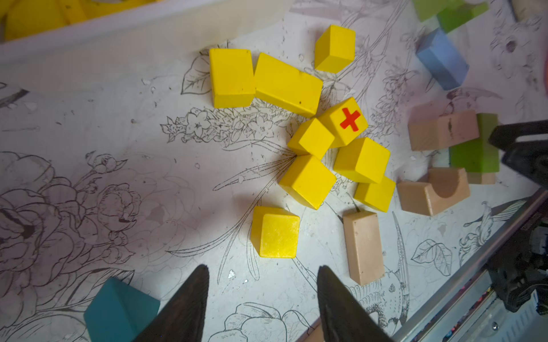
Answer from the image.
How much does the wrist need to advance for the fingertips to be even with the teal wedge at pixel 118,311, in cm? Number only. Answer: 0.9
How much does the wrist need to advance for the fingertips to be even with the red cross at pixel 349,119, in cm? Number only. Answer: 9.9
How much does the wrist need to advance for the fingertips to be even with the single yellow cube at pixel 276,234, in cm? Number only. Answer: 4.3
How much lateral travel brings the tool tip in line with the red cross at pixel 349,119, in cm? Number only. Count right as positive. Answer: +7.1
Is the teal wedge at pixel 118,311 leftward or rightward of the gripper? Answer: left
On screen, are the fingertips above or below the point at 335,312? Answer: above
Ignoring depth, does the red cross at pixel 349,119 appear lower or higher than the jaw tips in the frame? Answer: higher
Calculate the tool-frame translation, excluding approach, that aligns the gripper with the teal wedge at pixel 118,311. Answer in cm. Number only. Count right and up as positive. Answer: (-9.4, -4.5)
